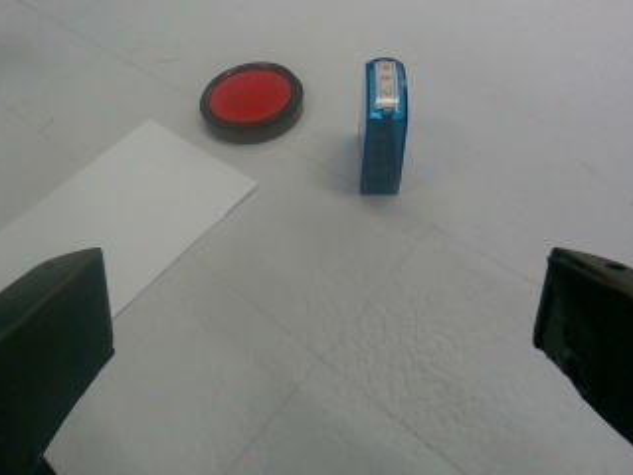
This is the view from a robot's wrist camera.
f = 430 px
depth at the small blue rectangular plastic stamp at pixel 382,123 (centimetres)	20.4
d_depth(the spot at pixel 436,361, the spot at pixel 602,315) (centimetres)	10.9
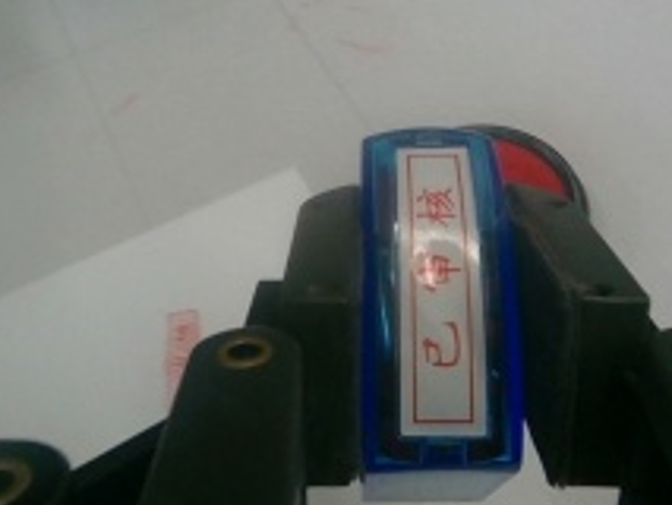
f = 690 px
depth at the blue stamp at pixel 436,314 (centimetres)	8.8
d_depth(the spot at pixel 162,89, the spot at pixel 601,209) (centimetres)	4.1
